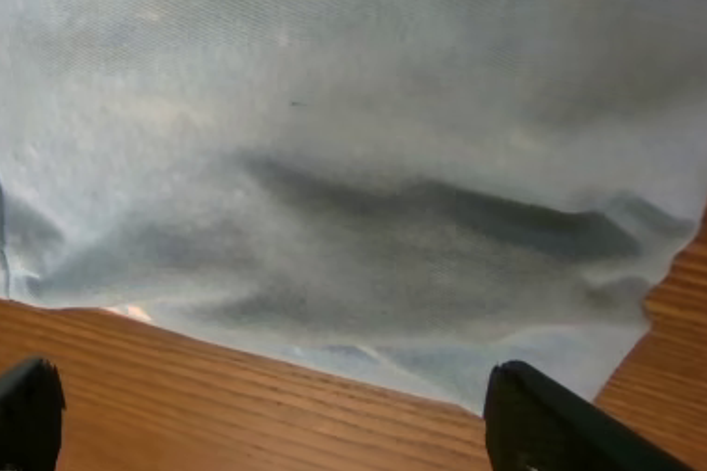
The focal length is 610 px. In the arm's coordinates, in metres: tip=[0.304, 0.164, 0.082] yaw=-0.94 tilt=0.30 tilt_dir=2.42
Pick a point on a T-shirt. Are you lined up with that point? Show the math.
T-shirt: pixel (291, 95)
Spot straight below the gripper: (362, 162)
Offset right in the picture ≈ -0.019 m
Offset up in the picture ≈ 0.018 m
Picture right, in the arm's axes = (cos(yaw), sin(yaw)) = (cos(-0.94), sin(-0.94)) = (0.590, -0.808)
Picture up, in the arm's axes = (-sin(yaw), cos(yaw)) = (0.808, 0.590)
Move = offset right * picture right + offset up * picture up = -0.019 * (0.590, -0.808) + 0.018 * (0.808, 0.590) = (0.003, 0.026) m
Target = tip + move = (0.304, 0.164) + (0.003, 0.026) = (0.307, 0.190) m
Length of the move = sqrt(0.003^2 + 0.026^2) = 0.026 m
Lined up (within 0.02 m)? 0.026 >= 0.02, so no
